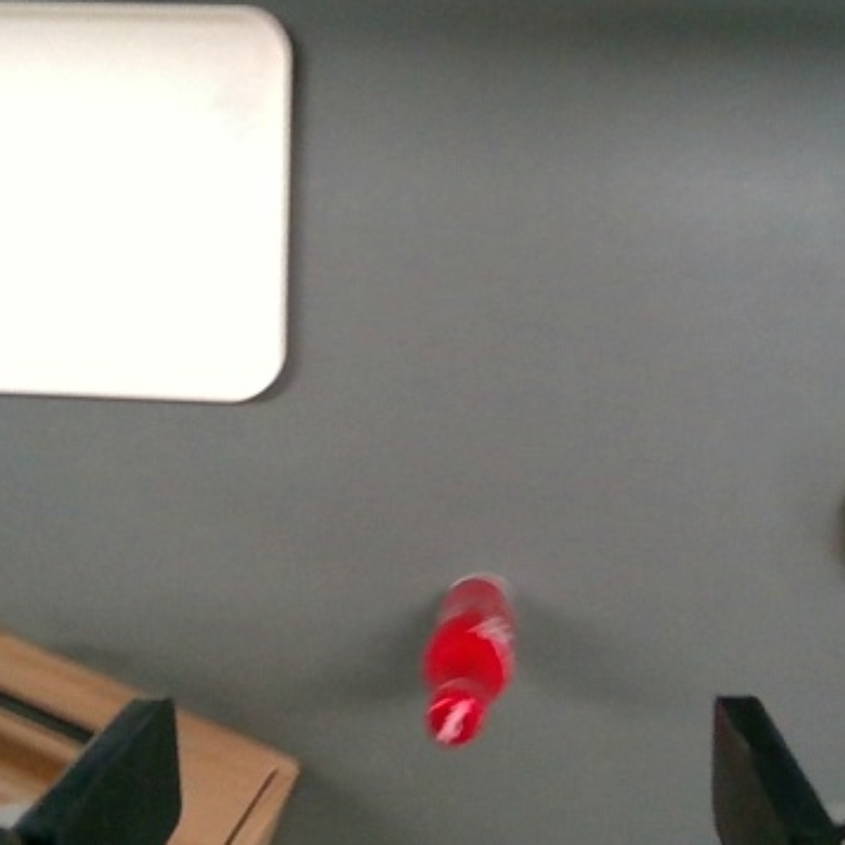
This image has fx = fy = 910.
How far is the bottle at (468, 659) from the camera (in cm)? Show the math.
Real size: about 5.4 cm
Edge pixels: (423, 659), (513, 659)
Size in pixels = 513 - 423 = 90 px
Depth = focal length * real size / size in pixels = 910 * 5.4 / 90 = 54.6 cm
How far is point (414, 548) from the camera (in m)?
0.645
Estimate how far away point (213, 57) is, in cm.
61.9
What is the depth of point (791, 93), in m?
0.610
